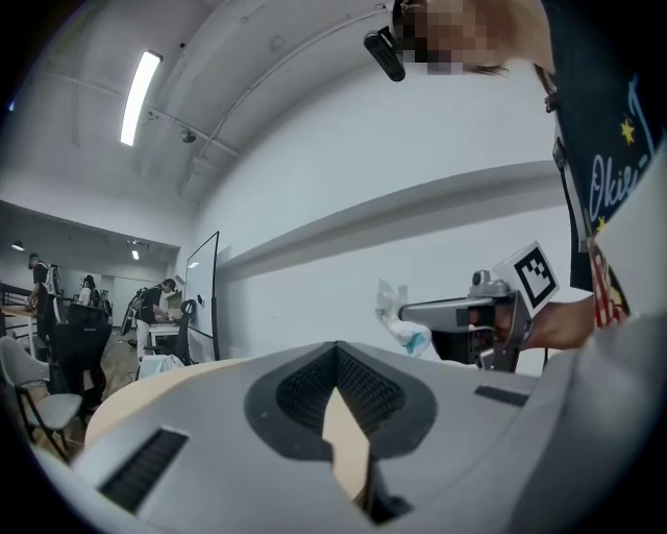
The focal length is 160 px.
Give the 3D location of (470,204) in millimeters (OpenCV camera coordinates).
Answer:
(638, -292, 578)

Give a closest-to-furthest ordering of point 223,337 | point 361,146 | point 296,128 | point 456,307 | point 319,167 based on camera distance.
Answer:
point 456,307
point 361,146
point 319,167
point 296,128
point 223,337

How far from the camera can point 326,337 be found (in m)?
0.859

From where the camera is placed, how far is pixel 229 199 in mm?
1545

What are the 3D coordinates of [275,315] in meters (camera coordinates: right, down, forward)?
(-0.442, 0.364, 1.095)

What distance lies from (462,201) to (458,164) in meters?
0.188

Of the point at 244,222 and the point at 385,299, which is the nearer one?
the point at 385,299

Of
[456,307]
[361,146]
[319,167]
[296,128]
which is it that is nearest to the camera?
[456,307]

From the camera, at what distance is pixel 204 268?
4.151ft

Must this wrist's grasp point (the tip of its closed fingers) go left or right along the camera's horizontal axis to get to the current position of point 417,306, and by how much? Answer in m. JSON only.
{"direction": "right", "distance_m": 0.088}

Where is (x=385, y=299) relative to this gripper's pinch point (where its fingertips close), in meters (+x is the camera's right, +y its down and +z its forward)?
(0.054, -0.012, 0.078)

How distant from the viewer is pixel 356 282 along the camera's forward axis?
2.701 ft

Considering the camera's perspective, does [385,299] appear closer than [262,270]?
Yes

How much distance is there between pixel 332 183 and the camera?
0.797 metres

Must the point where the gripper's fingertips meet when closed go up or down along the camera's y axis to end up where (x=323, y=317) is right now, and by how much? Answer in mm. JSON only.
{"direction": "down", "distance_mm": 246}

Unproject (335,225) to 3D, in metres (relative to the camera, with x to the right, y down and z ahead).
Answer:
(-0.001, -0.236, 0.888)

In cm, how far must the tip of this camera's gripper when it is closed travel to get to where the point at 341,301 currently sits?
75.4

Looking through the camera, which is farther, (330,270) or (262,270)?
(262,270)

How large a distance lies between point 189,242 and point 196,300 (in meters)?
1.957

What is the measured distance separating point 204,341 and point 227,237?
1713mm

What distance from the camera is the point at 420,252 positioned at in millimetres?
681

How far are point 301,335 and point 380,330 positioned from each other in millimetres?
513

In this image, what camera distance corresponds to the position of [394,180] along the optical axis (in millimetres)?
624

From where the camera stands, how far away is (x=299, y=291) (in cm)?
101.2

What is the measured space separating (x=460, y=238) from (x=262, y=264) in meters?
1.370

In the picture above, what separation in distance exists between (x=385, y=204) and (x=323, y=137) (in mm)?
720

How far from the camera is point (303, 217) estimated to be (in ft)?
2.820
